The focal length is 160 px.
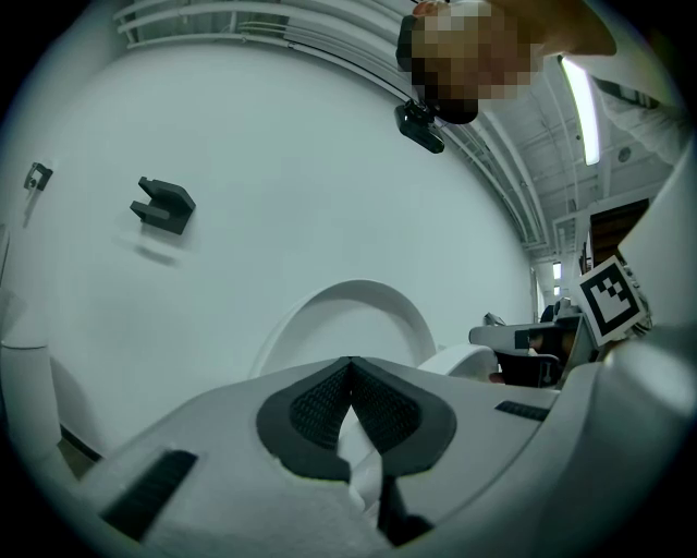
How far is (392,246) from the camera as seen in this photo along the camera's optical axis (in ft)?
2.06

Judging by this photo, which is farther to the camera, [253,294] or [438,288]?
[438,288]

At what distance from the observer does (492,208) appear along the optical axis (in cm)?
135.9

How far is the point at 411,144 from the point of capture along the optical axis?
33.64 inches

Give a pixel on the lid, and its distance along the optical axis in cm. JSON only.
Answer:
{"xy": [349, 311], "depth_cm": 26.2}

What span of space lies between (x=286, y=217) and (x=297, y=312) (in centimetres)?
37.8

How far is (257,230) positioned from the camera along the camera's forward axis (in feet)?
1.40

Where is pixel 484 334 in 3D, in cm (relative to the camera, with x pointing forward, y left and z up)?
(15.8, -16.2, -6.8)

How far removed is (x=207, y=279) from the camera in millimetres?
353

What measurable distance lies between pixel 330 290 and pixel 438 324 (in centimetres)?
66.4

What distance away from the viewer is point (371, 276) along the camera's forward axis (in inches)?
22.26

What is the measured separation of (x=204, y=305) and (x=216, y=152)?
0.50 m

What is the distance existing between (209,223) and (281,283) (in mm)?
269

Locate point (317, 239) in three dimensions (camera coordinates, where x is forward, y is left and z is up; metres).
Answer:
(0.500, 0.094, 0.118)

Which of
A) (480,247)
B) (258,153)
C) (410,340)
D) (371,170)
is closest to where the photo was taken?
(410,340)

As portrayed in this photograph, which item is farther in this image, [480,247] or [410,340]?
[480,247]

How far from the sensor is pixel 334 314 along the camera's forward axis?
248 millimetres

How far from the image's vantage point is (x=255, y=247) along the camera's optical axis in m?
0.42
